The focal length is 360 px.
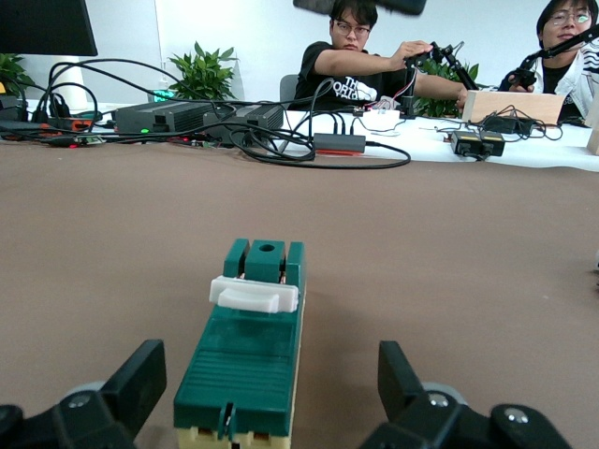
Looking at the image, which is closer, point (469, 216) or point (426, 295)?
point (426, 295)

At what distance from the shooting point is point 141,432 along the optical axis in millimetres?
154

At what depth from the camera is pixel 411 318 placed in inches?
9.01

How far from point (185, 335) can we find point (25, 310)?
0.11 metres

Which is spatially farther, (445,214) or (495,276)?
(445,214)

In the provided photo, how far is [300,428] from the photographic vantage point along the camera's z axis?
6.15 inches

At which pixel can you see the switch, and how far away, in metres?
[251, 360], 0.150 metres

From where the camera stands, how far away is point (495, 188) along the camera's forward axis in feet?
1.59

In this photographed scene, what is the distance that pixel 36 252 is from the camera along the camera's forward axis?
28.9 centimetres

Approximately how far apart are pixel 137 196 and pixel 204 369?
0.32 metres

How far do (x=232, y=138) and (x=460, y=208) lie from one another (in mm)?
364

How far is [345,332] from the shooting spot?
21.5 centimetres

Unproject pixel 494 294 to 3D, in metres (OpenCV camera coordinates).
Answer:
(0.137, 0.047, 0.256)

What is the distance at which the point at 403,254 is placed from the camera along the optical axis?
0.30 metres

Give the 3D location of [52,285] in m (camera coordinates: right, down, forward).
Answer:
(-0.171, 0.039, 0.247)

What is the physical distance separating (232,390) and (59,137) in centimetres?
65.4

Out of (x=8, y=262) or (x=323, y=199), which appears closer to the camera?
(x=8, y=262)

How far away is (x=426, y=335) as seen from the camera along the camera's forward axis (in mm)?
214
